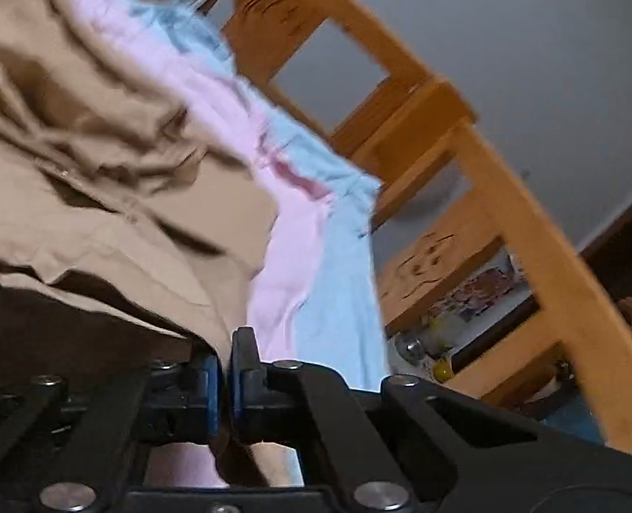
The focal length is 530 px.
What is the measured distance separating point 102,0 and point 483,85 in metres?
2.16

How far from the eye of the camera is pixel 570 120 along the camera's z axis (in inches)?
98.67

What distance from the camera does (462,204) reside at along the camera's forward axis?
70.5 centimetres

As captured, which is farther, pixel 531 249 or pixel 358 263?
pixel 358 263

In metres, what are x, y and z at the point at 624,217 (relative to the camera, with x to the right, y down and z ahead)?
(1.782, -0.181, 2.696)

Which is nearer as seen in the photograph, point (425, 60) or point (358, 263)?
point (358, 263)

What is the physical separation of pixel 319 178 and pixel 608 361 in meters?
0.52

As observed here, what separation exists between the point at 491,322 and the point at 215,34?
2.71 meters

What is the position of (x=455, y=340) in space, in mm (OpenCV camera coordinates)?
(854, 511, 3166)

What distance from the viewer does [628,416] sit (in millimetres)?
335

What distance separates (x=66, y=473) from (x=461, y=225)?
26.23 inches

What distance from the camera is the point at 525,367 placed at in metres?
0.47

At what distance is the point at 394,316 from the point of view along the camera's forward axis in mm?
676

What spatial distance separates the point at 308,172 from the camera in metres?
0.79

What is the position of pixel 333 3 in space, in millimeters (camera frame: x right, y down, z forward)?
(39, -402, 791)

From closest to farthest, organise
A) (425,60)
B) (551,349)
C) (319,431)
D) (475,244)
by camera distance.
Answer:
(319,431), (551,349), (475,244), (425,60)

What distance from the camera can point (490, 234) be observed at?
0.63m

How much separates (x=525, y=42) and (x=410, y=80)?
1823mm

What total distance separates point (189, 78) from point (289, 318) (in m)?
0.40

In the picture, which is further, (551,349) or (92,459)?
(551,349)

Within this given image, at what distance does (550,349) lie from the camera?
458 mm

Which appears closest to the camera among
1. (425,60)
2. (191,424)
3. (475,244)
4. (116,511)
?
(116,511)

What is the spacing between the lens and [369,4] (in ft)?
7.23
